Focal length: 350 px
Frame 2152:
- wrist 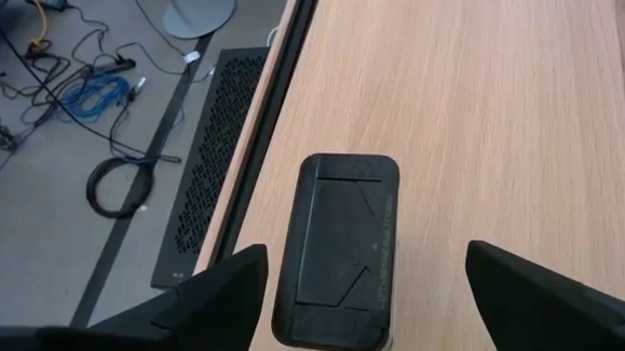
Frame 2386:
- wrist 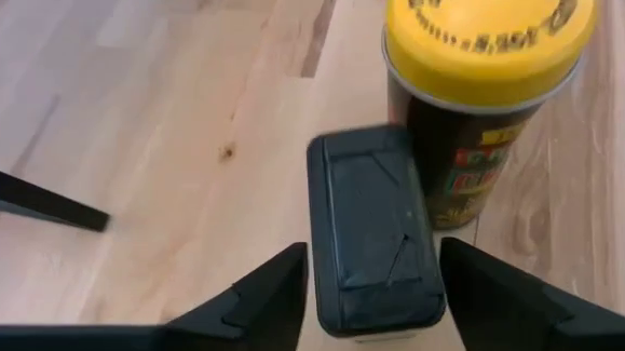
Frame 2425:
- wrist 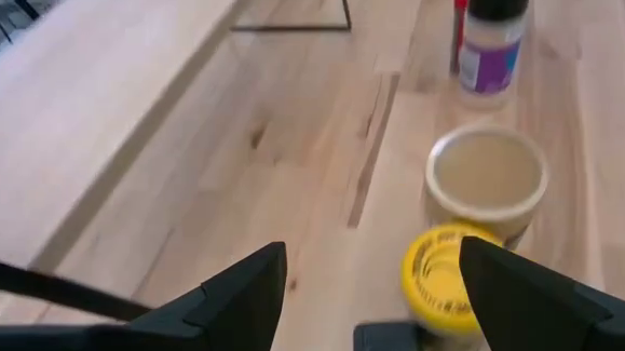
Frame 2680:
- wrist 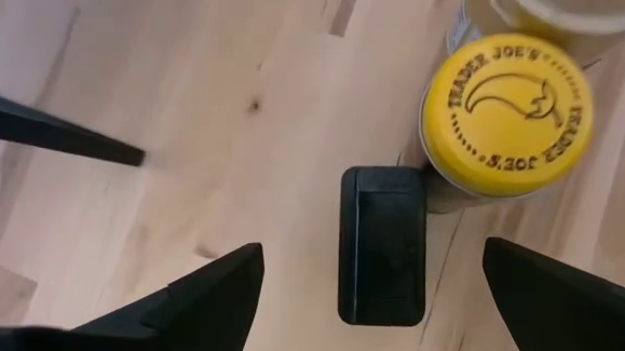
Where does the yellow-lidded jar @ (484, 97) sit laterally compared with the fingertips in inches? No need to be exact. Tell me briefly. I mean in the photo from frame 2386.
1 inch right.
